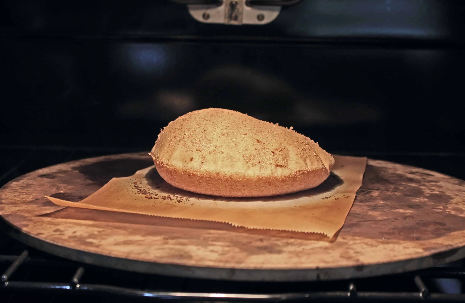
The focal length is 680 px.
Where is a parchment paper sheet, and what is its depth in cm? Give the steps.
Position in the image: (235, 211)
Opposite edges: (49, 197), (351, 202)
Apparent span = √((351 − 49)² + (202 − 197)²) = 302 px
True span ≈ 25.1 cm
Depth = focal length × true span / apparent span = 680 × 25.1 / 302 = 56.5 cm
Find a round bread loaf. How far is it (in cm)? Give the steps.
Position in the image: (238, 155)
Opposite edges: (154, 147), (331, 165)
Apparent span = √((331 − 154)² + (165 − 147)²) = 178 px
True span ≈ 15.5 cm
Depth = focal length × true span / apparent span = 680 × 15.5 / 178 = 59.2 cm
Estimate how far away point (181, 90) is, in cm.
78.8
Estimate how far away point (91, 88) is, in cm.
78.6
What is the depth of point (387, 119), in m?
0.797
